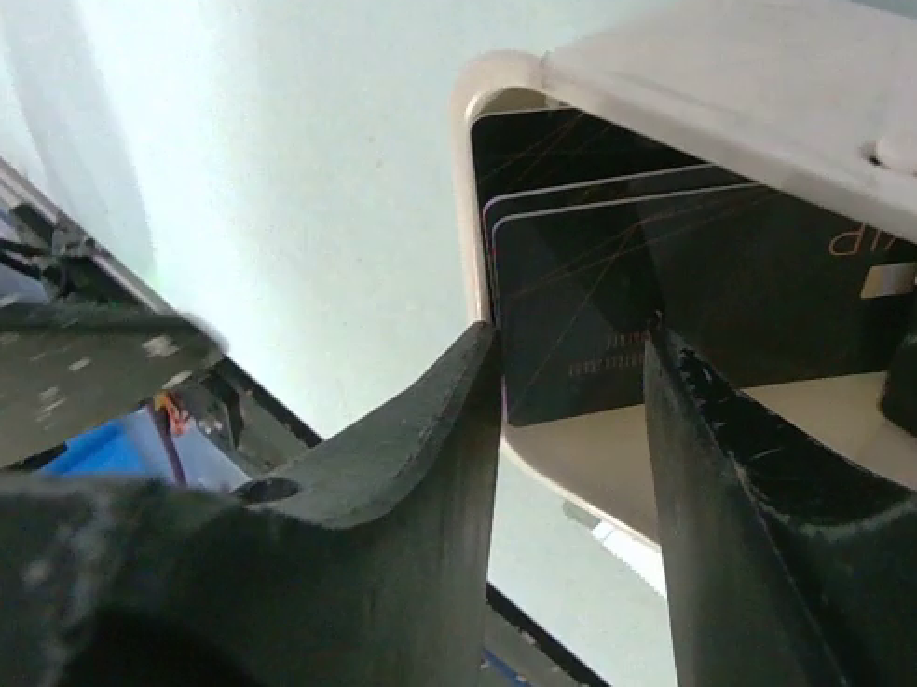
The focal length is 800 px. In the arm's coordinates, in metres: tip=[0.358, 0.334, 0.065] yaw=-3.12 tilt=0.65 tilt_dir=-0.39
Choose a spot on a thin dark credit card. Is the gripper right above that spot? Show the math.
Thin dark credit card: pixel (776, 282)
Spot straight below the gripper: (574, 335)
Error right in the image ~ 0.027 m
Error up in the image ~ 0.009 m
Image right, in the arm's axes = (cos(yaw), sin(yaw)) = (cos(-3.12), sin(-3.12)) = (-1.000, -0.022)
Image up, in the arm's axes = (-sin(yaw), cos(yaw)) = (0.022, -1.000)
Move = error right * image right + error up * image up = 0.027 * (-1.000, -0.022) + 0.009 * (0.022, -1.000) = (-0.027, -0.010) m
Goal = tip + move = (0.358, 0.334) + (-0.027, -0.010) = (0.331, 0.324) m
Length of the move = sqrt((-0.027)**2 + (-0.010)**2) = 0.029 m
Lined up (within 0.02 m)? 0.029 >= 0.02, so no
